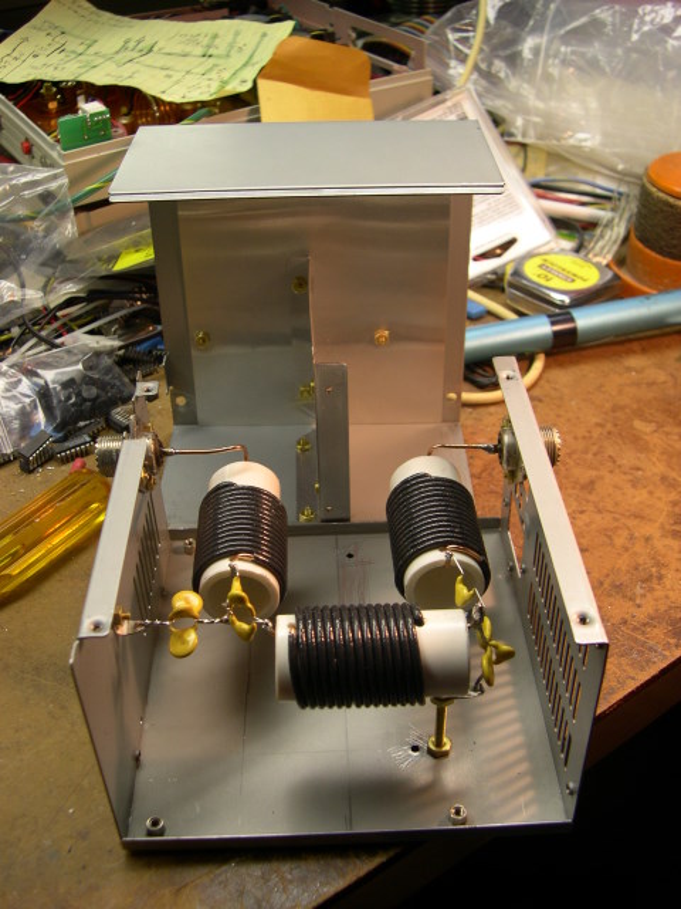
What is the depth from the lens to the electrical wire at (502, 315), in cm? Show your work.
Edges: (479, 292), (479, 407)
Physical size across the line of sight ≈ 6.5 cm
Size in pixels = 407 - 292 = 115 px
Focal length ≈ 1000 px
Depth = focal length * physical size / size in pixels = 1000 * 6.5 / 115 = 56.5 cm
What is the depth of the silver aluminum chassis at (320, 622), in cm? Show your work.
Edges: (73, 645), (608, 645)
Physical size across the line of sight ≈ 19.4 cm
Size in pixels = 608 - 73 = 535 px
Depth = focal length * physical size / size in pixels = 1000 * 19.4 / 535 = 36.3 cm
